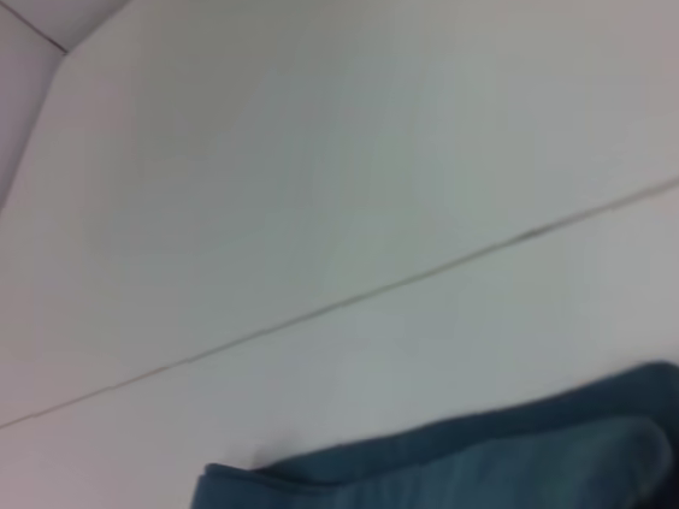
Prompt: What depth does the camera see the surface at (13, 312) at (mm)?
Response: about 721 mm

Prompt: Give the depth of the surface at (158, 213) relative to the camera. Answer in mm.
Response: about 620 mm

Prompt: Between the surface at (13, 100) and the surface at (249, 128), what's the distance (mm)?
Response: about 516 mm

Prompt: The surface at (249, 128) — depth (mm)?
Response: about 586 mm

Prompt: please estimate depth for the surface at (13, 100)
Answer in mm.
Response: about 956 mm

